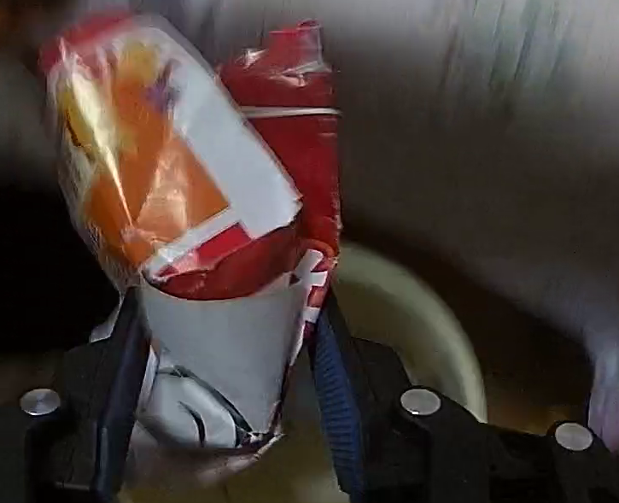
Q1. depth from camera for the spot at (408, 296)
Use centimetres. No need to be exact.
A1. That's 29 centimetres.

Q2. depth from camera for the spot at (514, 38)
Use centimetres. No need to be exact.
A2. That's 13 centimetres.

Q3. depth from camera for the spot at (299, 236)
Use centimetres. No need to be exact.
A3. That's 11 centimetres.

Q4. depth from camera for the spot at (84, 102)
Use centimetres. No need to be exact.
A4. That's 10 centimetres.

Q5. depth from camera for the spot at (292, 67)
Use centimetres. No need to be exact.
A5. That's 11 centimetres.

